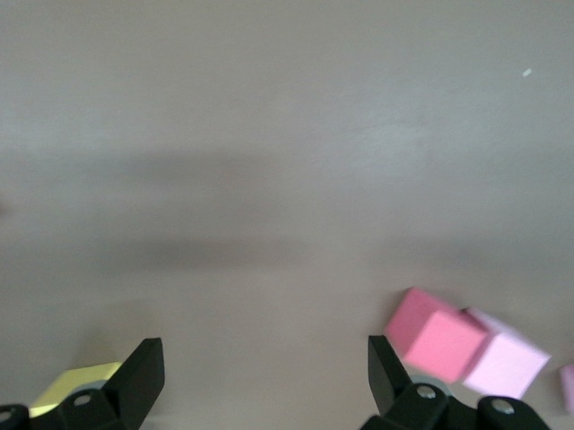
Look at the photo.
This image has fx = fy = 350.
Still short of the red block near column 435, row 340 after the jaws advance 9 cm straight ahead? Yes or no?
yes
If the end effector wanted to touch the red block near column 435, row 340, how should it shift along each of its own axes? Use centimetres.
It's 15.6 cm to the right, 8.3 cm down and 16.5 cm forward.
